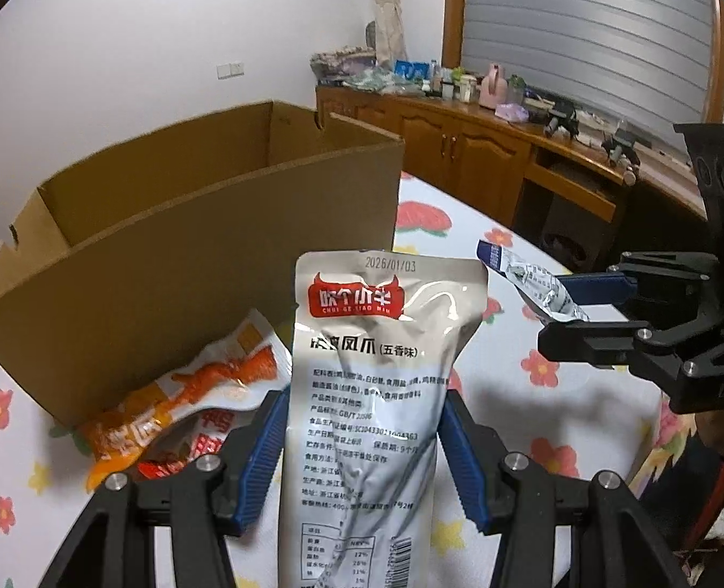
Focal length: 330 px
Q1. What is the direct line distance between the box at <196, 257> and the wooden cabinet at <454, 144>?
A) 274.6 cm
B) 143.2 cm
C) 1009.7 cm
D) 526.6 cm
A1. B) 143.2 cm

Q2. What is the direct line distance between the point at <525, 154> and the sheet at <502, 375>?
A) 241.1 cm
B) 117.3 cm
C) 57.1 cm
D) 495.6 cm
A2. B) 117.3 cm

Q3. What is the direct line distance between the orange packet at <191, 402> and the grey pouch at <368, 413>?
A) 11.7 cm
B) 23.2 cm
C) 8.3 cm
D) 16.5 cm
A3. A) 11.7 cm

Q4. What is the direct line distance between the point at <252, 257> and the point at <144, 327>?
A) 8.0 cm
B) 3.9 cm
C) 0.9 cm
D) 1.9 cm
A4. A) 8.0 cm

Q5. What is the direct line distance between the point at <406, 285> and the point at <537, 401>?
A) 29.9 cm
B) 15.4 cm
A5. B) 15.4 cm

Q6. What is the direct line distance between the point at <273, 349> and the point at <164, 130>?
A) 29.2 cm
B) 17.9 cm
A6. A) 29.2 cm

